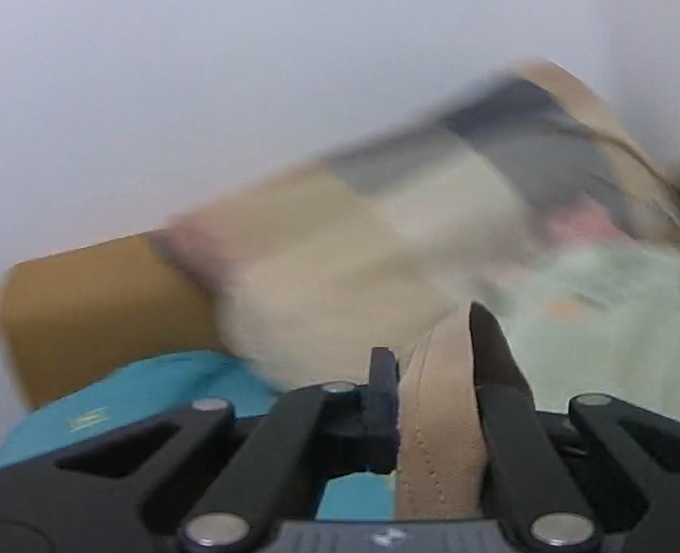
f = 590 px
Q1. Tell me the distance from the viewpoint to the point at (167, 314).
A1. 80.6 cm

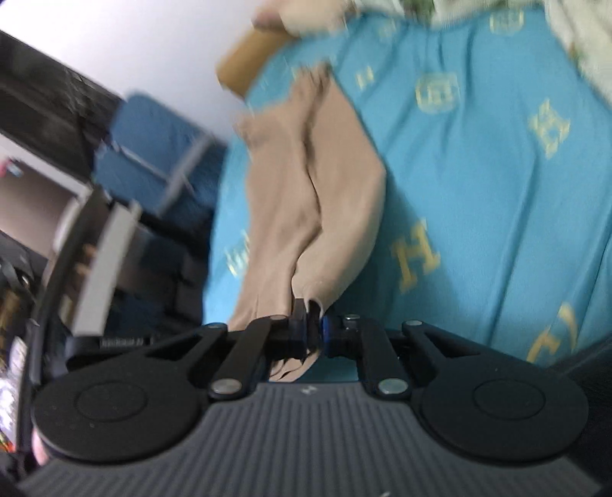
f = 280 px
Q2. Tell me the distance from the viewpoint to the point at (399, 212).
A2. 26.7 cm

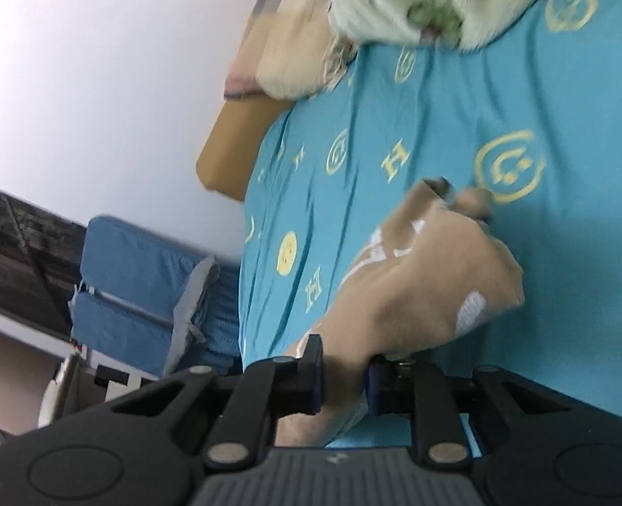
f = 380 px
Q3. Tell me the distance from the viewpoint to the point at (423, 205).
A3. 18.5 cm

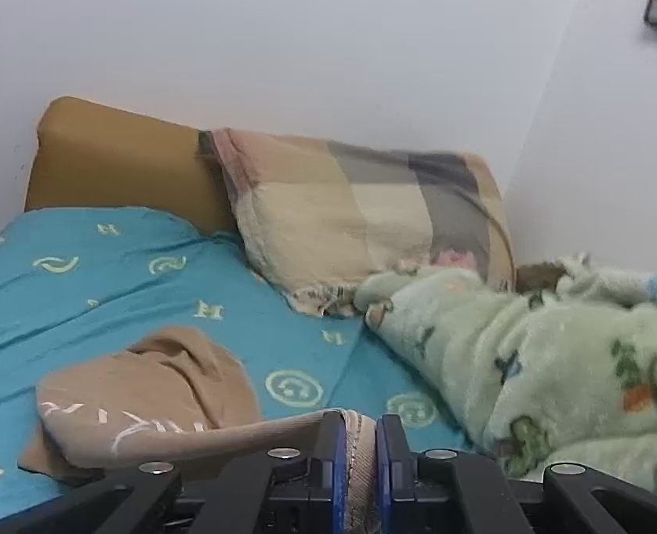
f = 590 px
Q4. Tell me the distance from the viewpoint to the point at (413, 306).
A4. 84.6 cm

